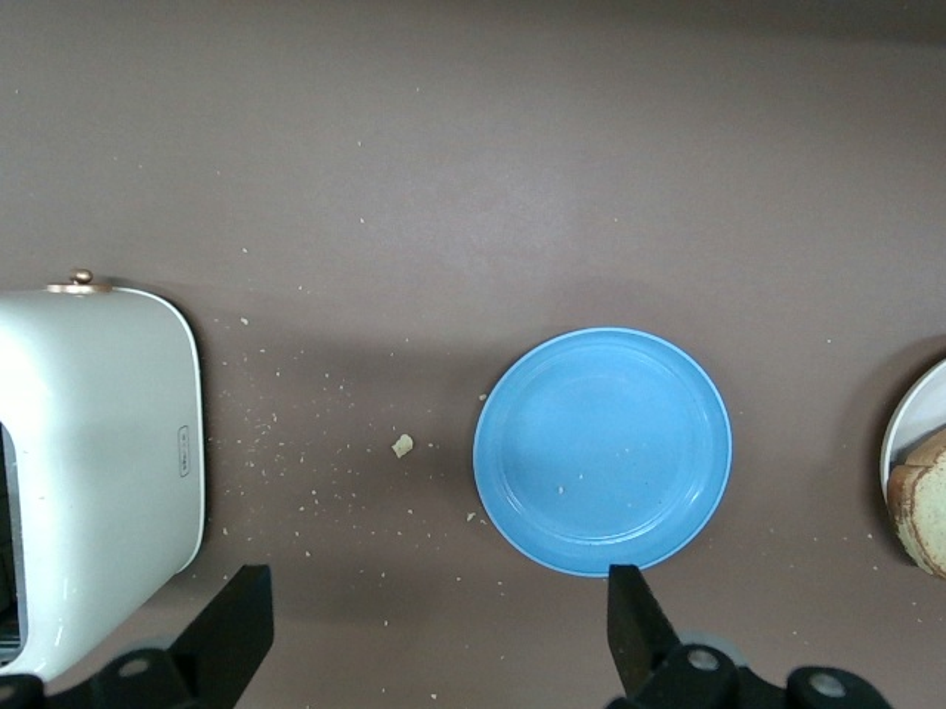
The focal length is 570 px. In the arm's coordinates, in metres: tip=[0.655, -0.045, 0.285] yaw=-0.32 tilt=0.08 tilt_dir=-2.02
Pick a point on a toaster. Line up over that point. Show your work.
Toaster: pixel (99, 370)
Going straight down, the gripper lands at: (468, 378)
Error right in the image: about -0.209 m
Error up in the image: about 0.032 m
Image right, in the arm's axes = (cos(yaw), sin(yaw)) = (cos(-0.32), sin(-0.32)) = (0.949, -0.315)
Image up, in the arm's axes = (-sin(yaw), cos(yaw)) = (0.315, 0.949)
Move = error right * image right + error up * image up = -0.209 * (0.949, -0.315) + 0.032 * (0.315, 0.949) = (-0.188, 0.096) m
New position = tip + move = (0.655, -0.045) + (-0.188, 0.096) = (0.467, 0.051) m
Length of the move = sqrt((-0.188)^2 + 0.096^2) = 0.211 m
Lined up before the move (within 0.02 m)? 0.211 >= 0.02, so no
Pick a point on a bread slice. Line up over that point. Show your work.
Bread slice: pixel (918, 480)
Going straight down, the gripper lands at: (468, 378)
Error right in the image: about 0.336 m
Error up in the image: about -0.075 m
Image right, in the arm's axes = (cos(yaw), sin(yaw)) = (cos(-0.32), sin(-0.32)) = (0.949, -0.315)
Image up, in the arm's axes = (-sin(yaw), cos(yaw)) = (0.315, 0.949)
Move = error right * image right + error up * image up = 0.336 * (0.949, -0.315) + (-0.075) * (0.315, 0.949) = (0.295, -0.177) m
New position = tip + move = (0.655, -0.045) + (0.295, -0.177) = (0.950, -0.222) m
Length of the move = sqrt(0.295^2 + (-0.177)^2) = 0.344 m
Lined up before the move (within 0.02 m)? 0.344 >= 0.02, so no
